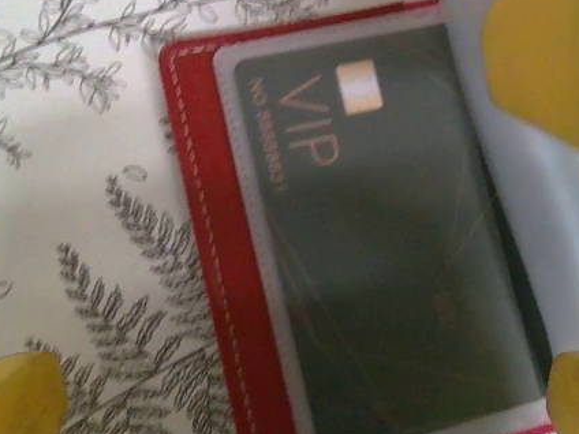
<question>i need the depth for the card holder seen at (241, 299)
(in cm) Answer in JSON.</question>
<answer>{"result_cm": 11.4}</answer>
<question>Straight-line distance, the spot at pixel (328, 393) to the card holder seen at (241, 299), in cm? Answer in JSON.</question>
<answer>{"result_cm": 2.7}</answer>
<question>What's the distance to the table seen at (10, 191) from the camera position, in cm? Answer in JSON.</question>
<answer>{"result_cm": 12.0}</answer>
<question>If you measured straight from the spot at pixel (310, 313) to the table seen at (10, 191) with a ruler, what would you get, in cm? Answer in JSON.</question>
<answer>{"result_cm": 7.1}</answer>
<question>How far apart are the spot at pixel (182, 197) and the spot at pixel (200, 14) in real space, point to point, in cm? Answer in JSON.</question>
<answer>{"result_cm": 4.3}</answer>
<question>How far is the spot at pixel (344, 366) to the spot at pixel (538, 236), in cm? Answer in JSON.</question>
<answer>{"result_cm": 5.0}</answer>
